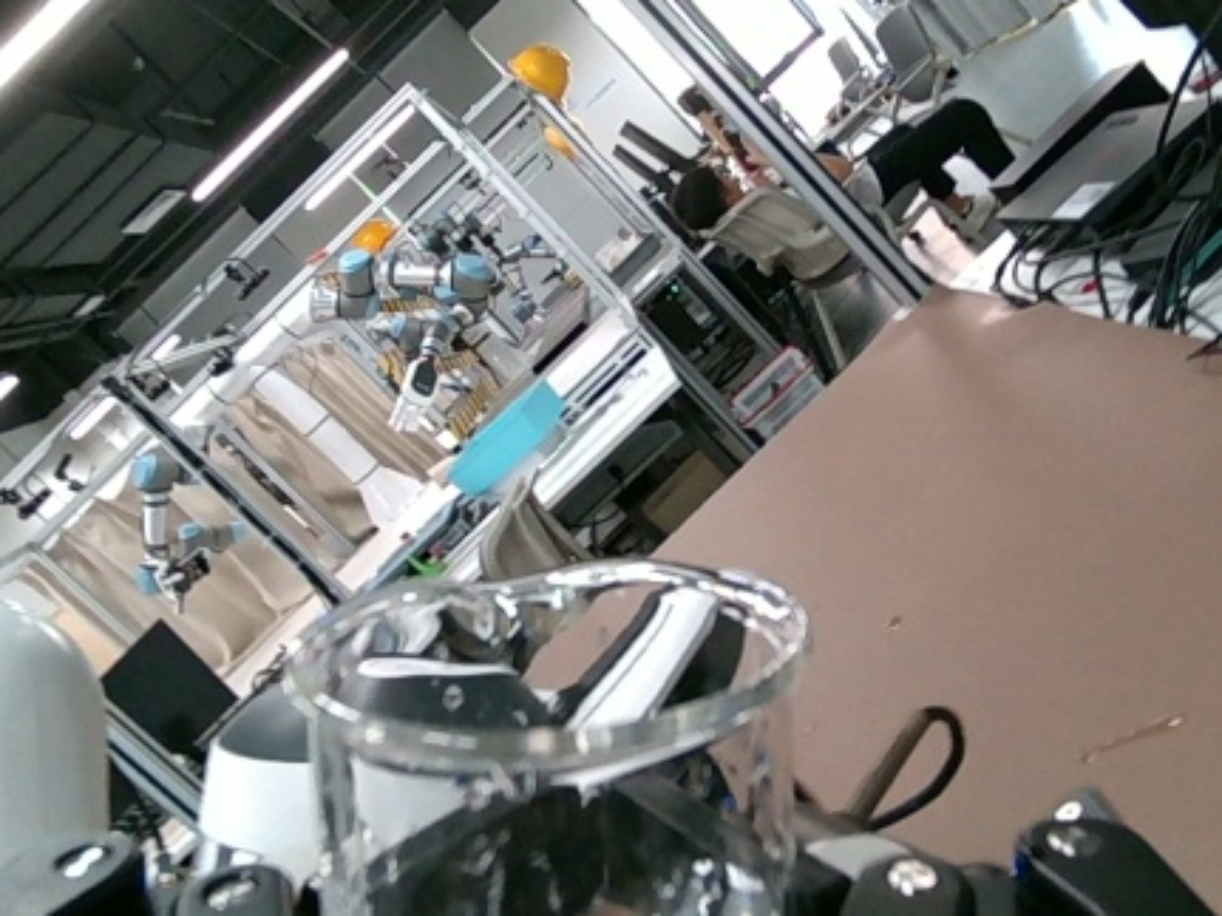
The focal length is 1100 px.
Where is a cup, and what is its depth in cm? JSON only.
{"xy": [551, 755], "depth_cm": 9.8}
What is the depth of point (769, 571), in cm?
111.8
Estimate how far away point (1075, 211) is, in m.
1.123
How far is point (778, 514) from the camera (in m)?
1.225
